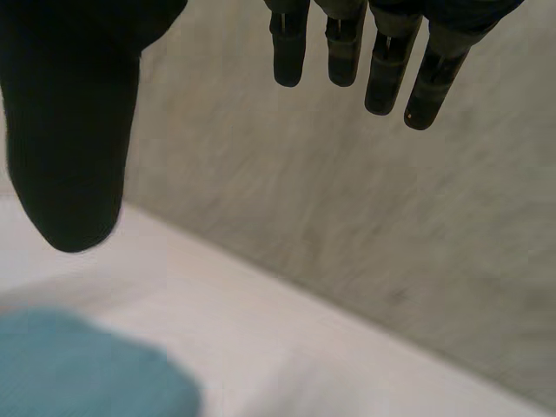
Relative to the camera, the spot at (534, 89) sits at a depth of 50.0 cm.
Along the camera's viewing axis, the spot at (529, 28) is 49.6 cm out.
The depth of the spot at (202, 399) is 37.5 cm.
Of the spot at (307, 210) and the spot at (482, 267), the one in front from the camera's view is the spot at (482, 267).
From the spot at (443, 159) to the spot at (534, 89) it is 15.4 cm.
